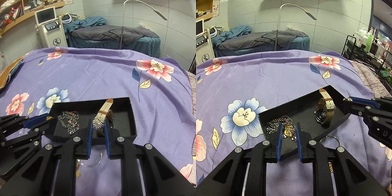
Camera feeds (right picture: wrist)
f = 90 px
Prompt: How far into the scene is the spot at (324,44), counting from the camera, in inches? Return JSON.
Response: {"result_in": 44.9}

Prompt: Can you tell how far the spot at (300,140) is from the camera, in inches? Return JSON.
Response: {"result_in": 3.2}

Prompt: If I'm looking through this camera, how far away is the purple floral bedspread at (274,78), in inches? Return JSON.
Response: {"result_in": 12.4}

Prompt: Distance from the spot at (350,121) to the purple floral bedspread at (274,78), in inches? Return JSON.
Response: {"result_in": 10.7}

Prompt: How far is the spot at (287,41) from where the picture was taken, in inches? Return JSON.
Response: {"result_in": 28.4}

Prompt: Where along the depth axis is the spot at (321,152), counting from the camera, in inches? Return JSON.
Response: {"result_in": 2.5}

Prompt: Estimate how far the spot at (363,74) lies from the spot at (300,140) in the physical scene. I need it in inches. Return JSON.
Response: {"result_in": 19.6}

